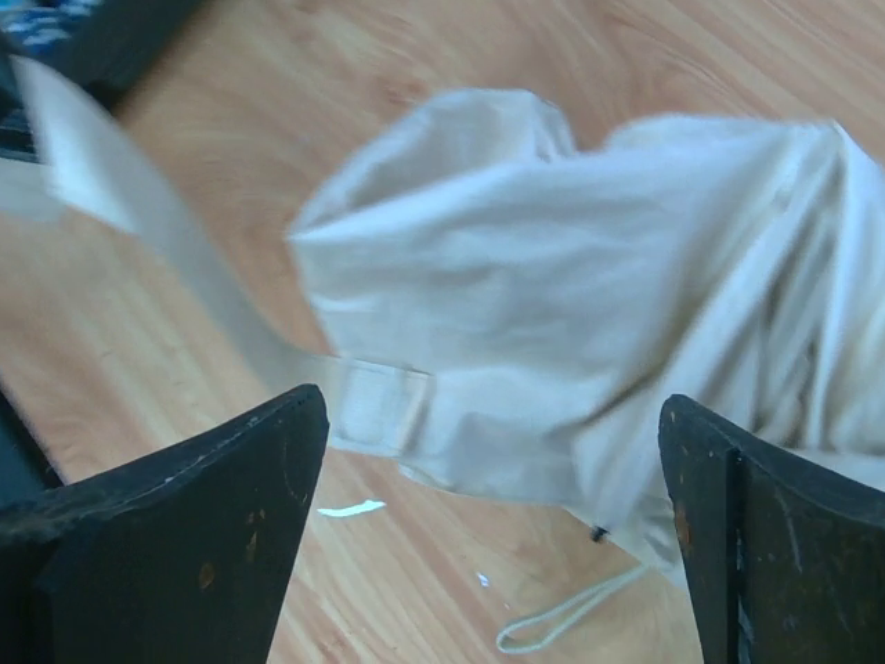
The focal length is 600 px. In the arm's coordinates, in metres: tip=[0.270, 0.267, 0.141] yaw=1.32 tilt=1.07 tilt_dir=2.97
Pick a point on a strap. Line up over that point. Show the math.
Strap: pixel (582, 602)
Where the gripper would land: (515, 409)
Gap right in the picture ~ 0.014 m
Gap up in the picture ~ -0.080 m
Picture right, in the arm's axes = (cos(yaw), sin(yaw)) = (cos(1.32), sin(1.32)) = (0.248, 0.969)
Picture up, in the arm's axes = (-sin(yaw), cos(yaw)) = (-0.969, 0.248)
Move = gap right * picture right + gap up * picture up = 0.014 * (0.248, 0.969) + (-0.080) * (-0.969, 0.248) = (0.081, -0.006) m
New position = tip + move = (0.270, 0.267) + (0.081, -0.006) = (0.351, 0.261) m
Distance to move = sqrt(0.081**2 + (-0.006)**2) = 0.081 m
Already lined up (within 0.02 m)? 0.081 >= 0.02, so no
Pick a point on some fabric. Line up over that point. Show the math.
Fabric: pixel (546, 282)
Where the gripper would land: (515, 409)
Gap right in the picture ~ 0.013 m
Gap up in the picture ~ 0.032 m
Picture right, in the arm's axes = (cos(yaw), sin(yaw)) = (cos(1.32), sin(1.32)) = (0.248, 0.969)
Picture up, in the arm's axes = (-sin(yaw), cos(yaw)) = (-0.969, 0.248)
Move = gap right * picture right + gap up * picture up = 0.013 * (0.248, 0.969) + 0.032 * (-0.969, 0.248) = (-0.028, 0.021) m
New position = tip + move = (0.270, 0.267) + (-0.028, 0.021) = (0.242, 0.288) m
Distance to move = sqrt((-0.028)**2 + 0.021**2) = 0.035 m
Already lined up (within 0.02 m)? 0.035 >= 0.02, so no
